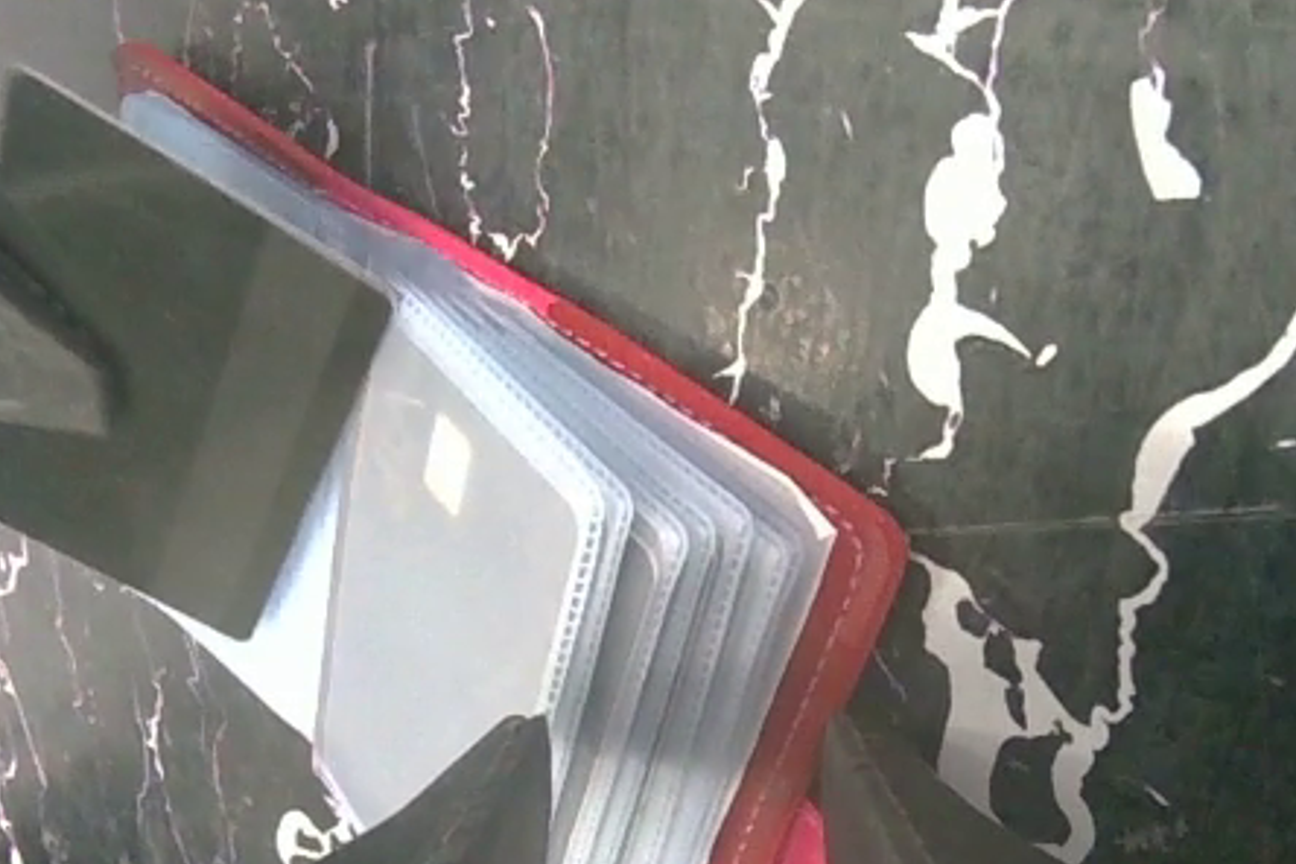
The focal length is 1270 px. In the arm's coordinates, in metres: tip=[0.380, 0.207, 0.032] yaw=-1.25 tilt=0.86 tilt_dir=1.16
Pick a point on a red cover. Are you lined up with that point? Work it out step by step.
Red cover: at (868, 556)
Spot straight below the gripper: (637, 725)
Error right in the image ≈ 0.021 m
Error up in the image ≈ 0.022 m
Image right, in the arm's axes = (cos(yaw), sin(yaw)) = (cos(-1.25), sin(-1.25)) = (0.315, -0.949)
Image up, in the arm's axes = (-sin(yaw), cos(yaw)) = (0.949, 0.315)
Move = error right × image right + error up × image up = 0.021 × (0.315, -0.949) + 0.022 × (0.949, 0.315) = (0.027, -0.013) m
Target = tip + move = (0.380, 0.207) + (0.027, -0.013) = (0.407, 0.194) m
Length of the move = √(0.027² + (-0.013)²) = 0.030 m
Lined up (within 0.02 m)? 0.030 ≥ 0.02, so no
